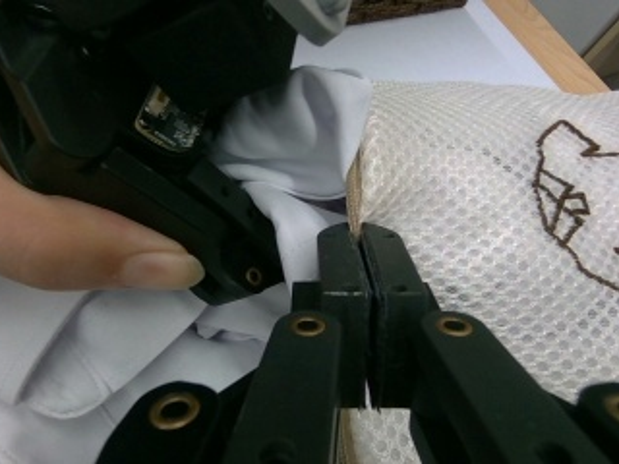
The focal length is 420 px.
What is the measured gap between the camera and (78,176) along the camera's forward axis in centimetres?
7.8

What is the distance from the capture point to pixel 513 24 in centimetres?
37.8

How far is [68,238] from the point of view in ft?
0.26

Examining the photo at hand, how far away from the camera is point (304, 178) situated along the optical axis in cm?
14.2

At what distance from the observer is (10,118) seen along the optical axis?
0.08 m

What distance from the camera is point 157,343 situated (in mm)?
162

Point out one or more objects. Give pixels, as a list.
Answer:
- mesh bag (509, 242)

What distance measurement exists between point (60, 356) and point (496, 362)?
0.15 meters

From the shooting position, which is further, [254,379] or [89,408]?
[89,408]

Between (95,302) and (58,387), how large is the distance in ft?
0.11

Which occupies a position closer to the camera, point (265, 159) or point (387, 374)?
point (387, 374)

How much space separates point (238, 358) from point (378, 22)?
26.6 centimetres

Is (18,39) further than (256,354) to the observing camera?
No

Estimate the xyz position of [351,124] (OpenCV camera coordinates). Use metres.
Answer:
(0.013, -0.034, 0.134)

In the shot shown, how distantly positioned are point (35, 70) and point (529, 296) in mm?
173

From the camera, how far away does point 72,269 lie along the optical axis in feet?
0.27

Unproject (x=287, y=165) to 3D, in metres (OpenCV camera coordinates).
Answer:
(-0.007, -0.022, 0.141)

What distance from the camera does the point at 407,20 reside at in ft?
1.07
